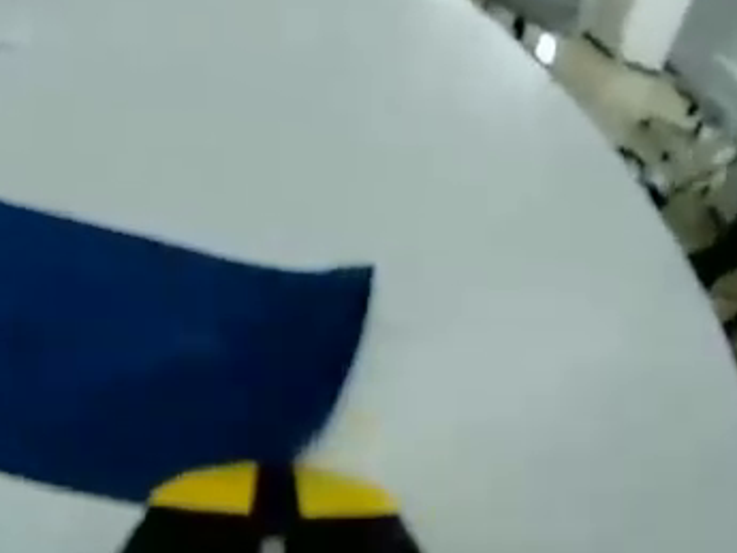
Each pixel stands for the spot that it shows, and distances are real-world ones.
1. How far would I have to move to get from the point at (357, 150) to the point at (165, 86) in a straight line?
~12.0cm
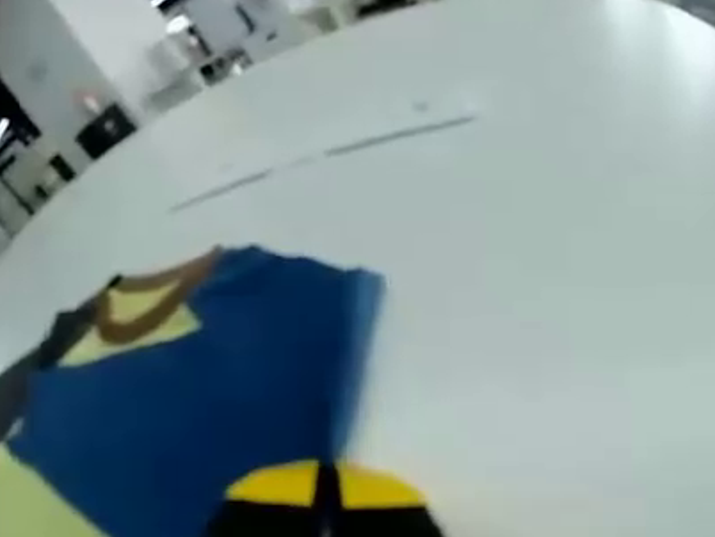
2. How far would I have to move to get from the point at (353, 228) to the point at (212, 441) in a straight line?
~13.5cm
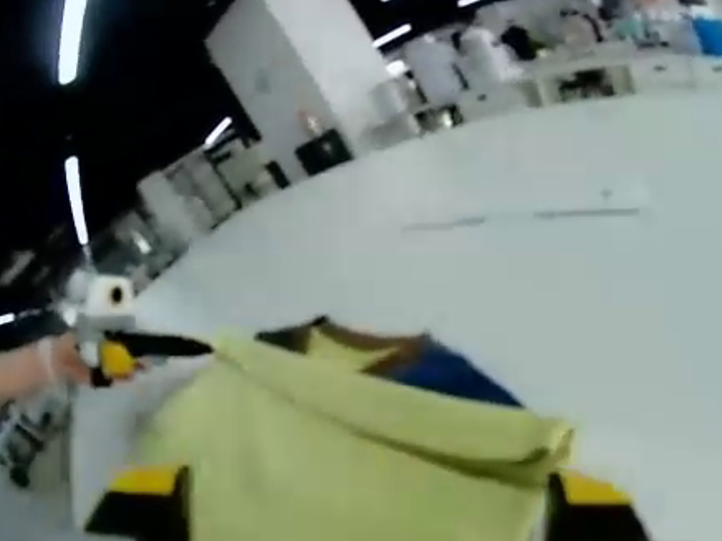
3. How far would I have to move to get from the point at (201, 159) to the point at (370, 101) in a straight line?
~431.4cm
